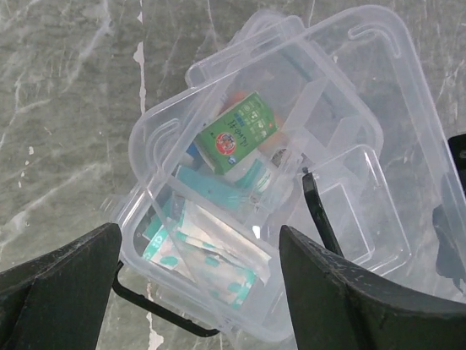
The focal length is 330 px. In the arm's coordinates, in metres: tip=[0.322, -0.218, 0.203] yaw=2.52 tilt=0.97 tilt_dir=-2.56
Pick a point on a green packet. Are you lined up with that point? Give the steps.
Green packet: pixel (245, 124)
Spot straight below the gripper: (166, 223)
Error right in the picture ≈ 0.056 m
Error up in the picture ≈ 0.067 m
Picture right, in the arm's axes = (cos(yaw), sin(yaw)) = (cos(2.52), sin(2.52)) = (-0.813, 0.582)
Picture up, in the arm's axes = (-sin(yaw), cos(yaw)) = (-0.582, -0.813)
Move = error right · picture right + error up · picture up = 0.056 · (-0.813, 0.582) + 0.067 · (-0.582, -0.813) = (-0.085, -0.022) m
Goal = tip + move = (0.322, -0.218) + (-0.085, -0.022) = (0.237, -0.240) m
Distance to move = √((-0.085)² + (-0.022)²) = 0.088 m
Lined up (within 0.02 m)? 0.088 ≥ 0.02, so no
